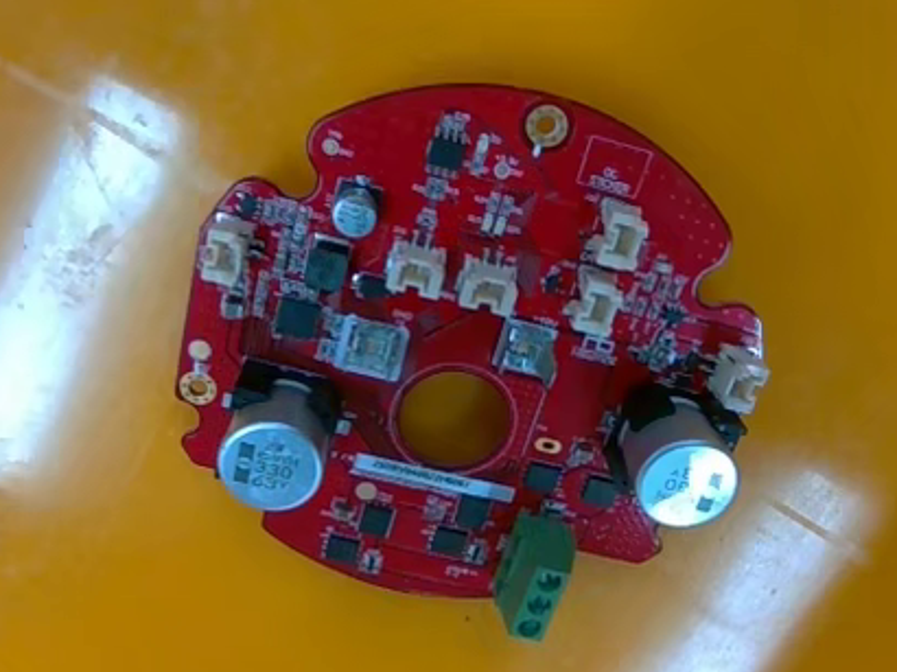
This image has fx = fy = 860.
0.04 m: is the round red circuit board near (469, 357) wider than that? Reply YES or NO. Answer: YES
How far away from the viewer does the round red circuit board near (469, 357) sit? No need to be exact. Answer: approximately 14 cm
